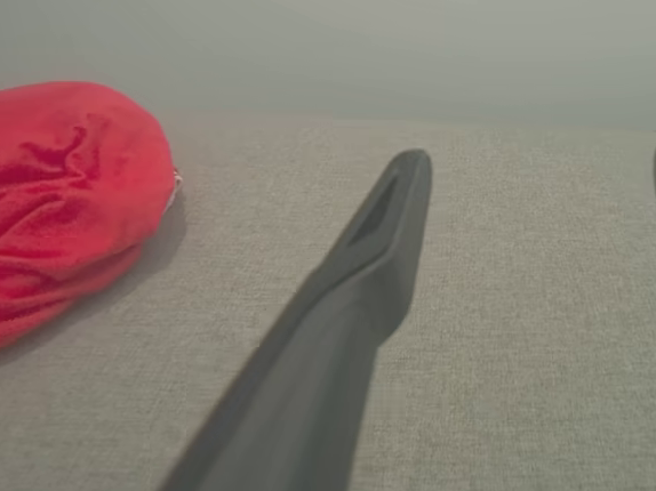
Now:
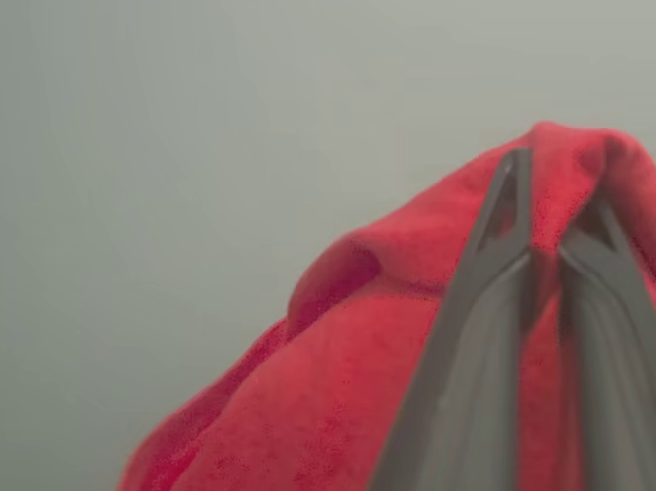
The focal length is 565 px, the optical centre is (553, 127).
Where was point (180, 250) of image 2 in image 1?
out of view
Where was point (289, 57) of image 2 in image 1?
out of view
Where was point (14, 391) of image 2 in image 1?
[85, 53]
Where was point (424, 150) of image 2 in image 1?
out of view
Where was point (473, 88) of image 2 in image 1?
out of view
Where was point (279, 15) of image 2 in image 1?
out of view
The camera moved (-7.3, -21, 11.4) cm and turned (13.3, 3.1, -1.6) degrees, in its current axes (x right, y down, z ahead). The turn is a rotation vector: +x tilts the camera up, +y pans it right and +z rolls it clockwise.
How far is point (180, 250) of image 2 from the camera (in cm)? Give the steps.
Match in image 1: out of view, so can't triangulate
Estimated depth: about 51.5 cm
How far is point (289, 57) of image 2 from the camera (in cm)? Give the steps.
Match in image 1: out of view, so can't triangulate
Estimated depth: about 49.3 cm
